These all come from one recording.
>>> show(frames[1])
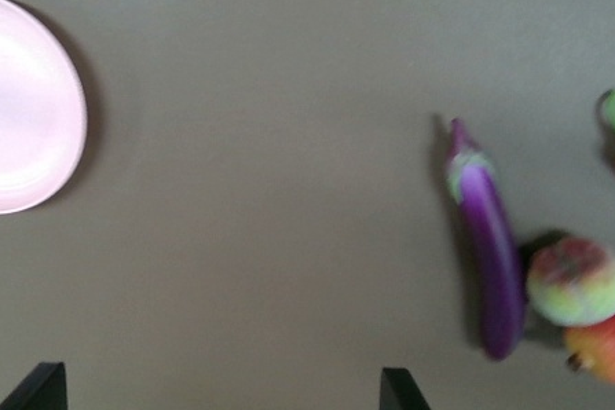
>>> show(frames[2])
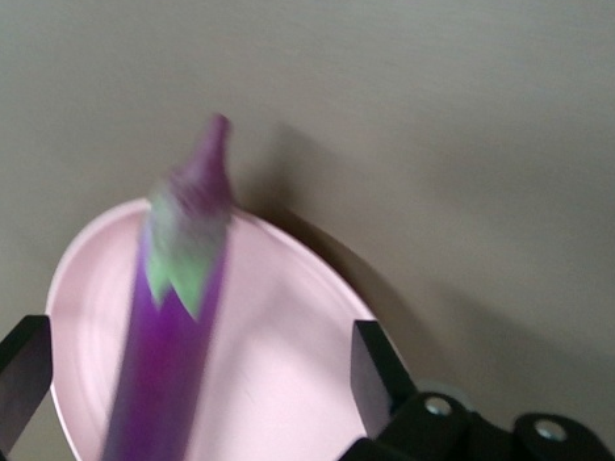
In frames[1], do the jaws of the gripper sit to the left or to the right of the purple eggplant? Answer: left
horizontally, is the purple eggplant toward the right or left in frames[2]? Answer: left
